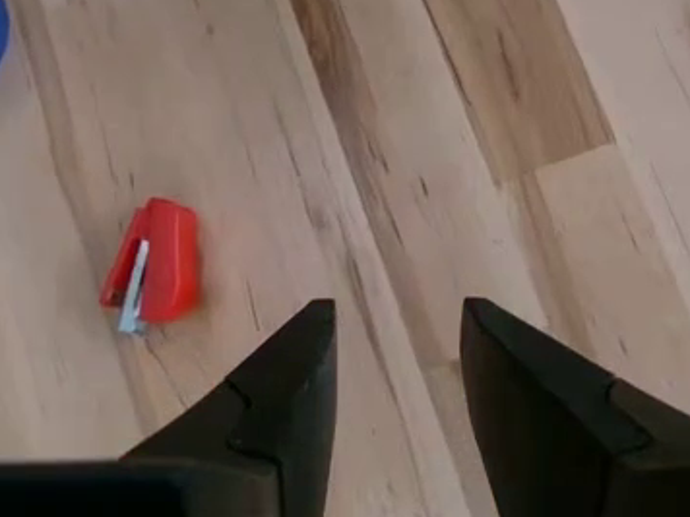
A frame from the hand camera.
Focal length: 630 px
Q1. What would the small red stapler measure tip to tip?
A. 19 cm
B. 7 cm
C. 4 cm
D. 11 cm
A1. C

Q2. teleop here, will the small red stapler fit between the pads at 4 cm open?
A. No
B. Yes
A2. B

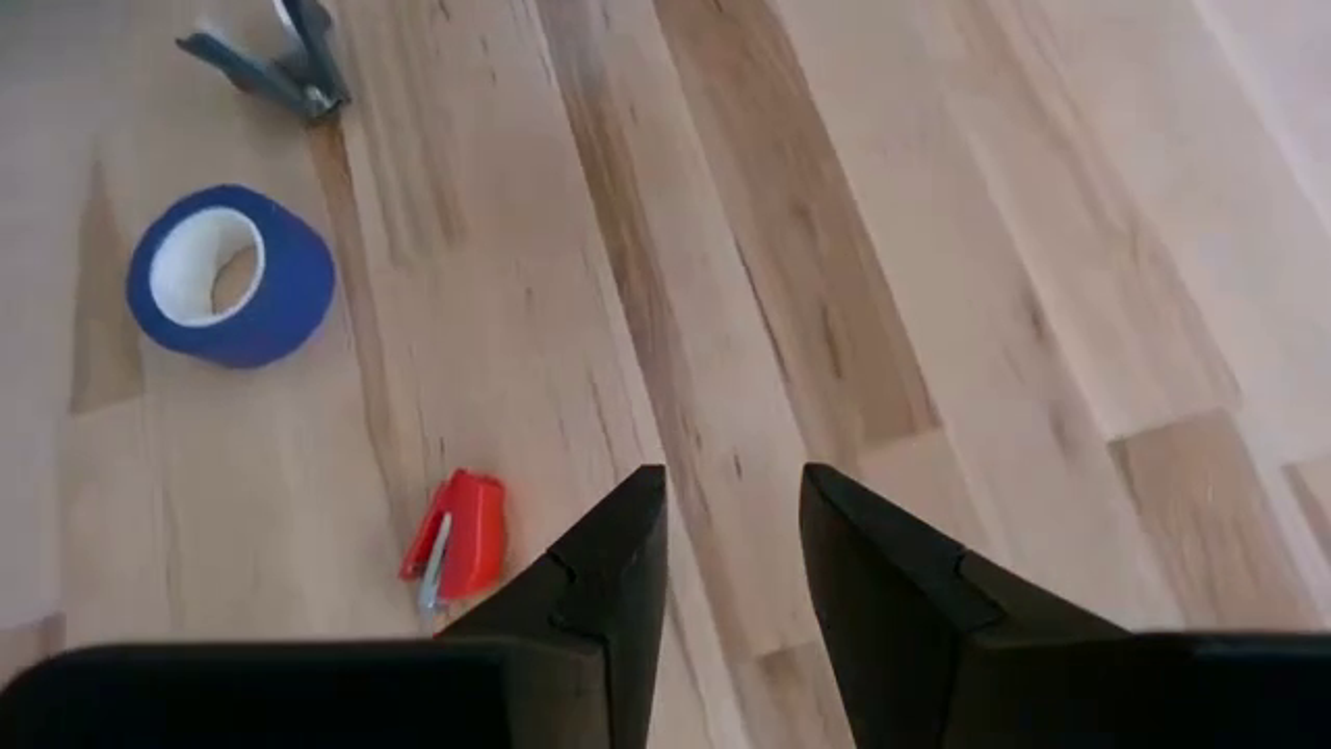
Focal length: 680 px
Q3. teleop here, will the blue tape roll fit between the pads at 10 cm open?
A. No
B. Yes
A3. B

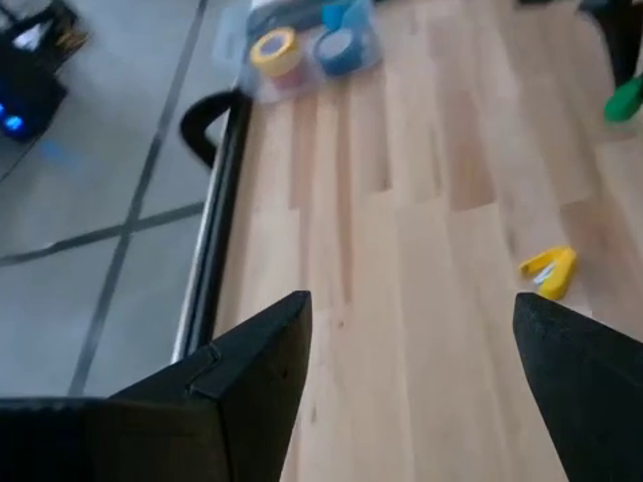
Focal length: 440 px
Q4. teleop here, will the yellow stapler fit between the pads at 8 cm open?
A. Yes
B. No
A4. A

